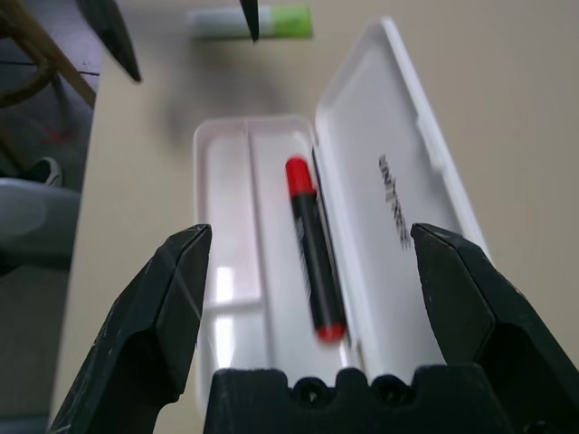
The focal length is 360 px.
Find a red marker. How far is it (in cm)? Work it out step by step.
Position in the image: (313, 244)
Edge pixels: (298, 157), (333, 342)
Size in pixels = √((333 - 298)² + (342 - 157)²) = 188 px
True size ≈ 12.1 cm
Depth = focal length · true size / size in pixels = 360 · 12.1 / 188 = 23.2 cm
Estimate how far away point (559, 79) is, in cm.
31.6
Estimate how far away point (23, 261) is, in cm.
37.7
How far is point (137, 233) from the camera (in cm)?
22.5
